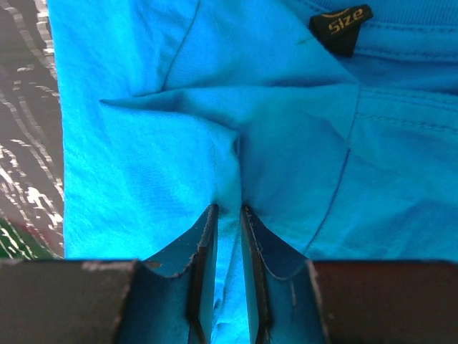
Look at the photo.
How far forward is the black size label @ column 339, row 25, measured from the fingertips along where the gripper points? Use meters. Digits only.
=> 0.021
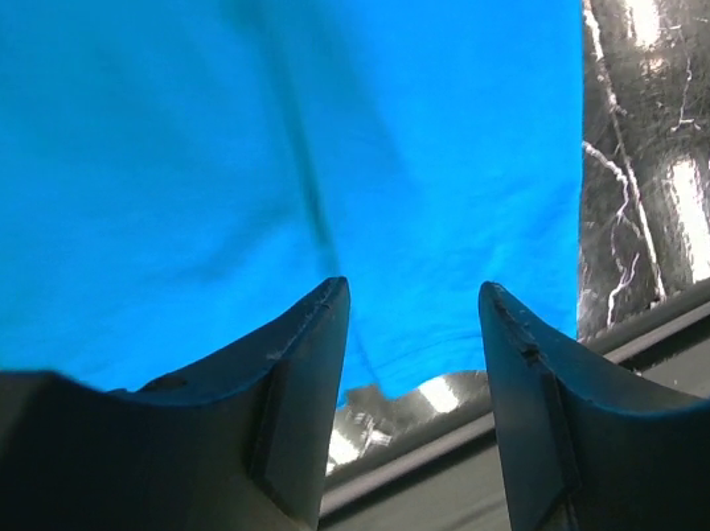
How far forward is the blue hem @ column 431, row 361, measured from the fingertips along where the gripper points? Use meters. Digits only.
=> 0.027
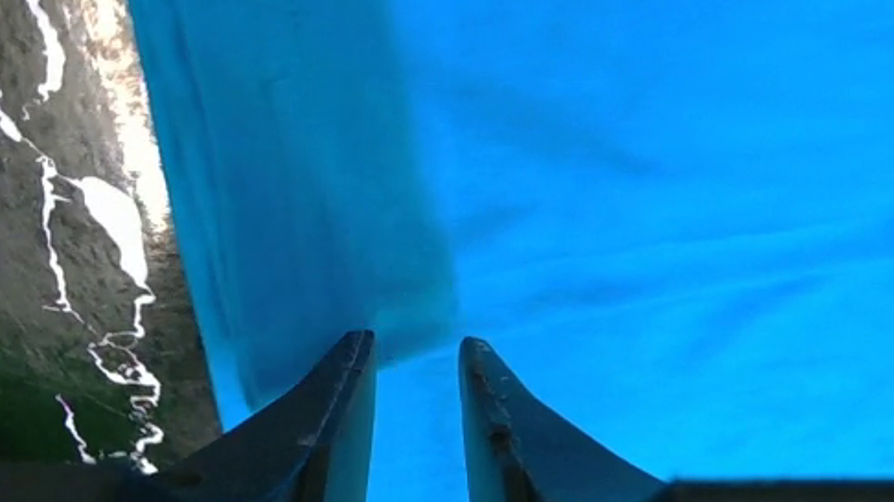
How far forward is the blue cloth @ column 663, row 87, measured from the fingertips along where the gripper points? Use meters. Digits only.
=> 0.037
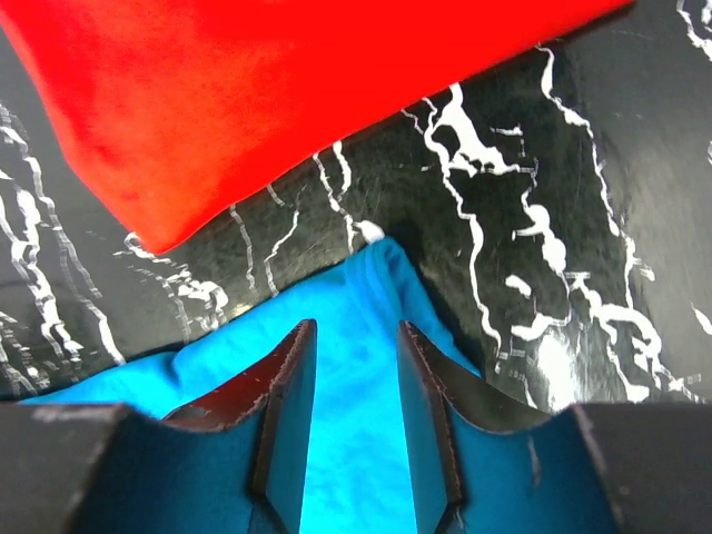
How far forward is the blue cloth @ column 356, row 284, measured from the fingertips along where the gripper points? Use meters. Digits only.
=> 0.040
